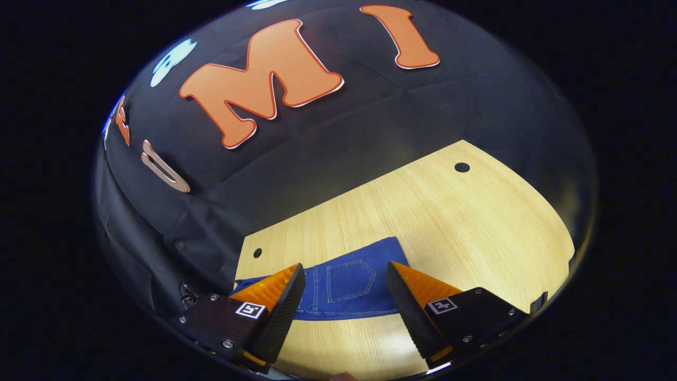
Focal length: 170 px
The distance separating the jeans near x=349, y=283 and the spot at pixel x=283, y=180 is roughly 38cm.
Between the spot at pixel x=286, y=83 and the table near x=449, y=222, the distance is 53cm.
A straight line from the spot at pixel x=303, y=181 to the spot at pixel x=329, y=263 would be 29cm long.
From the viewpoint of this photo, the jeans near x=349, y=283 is 33cm away.
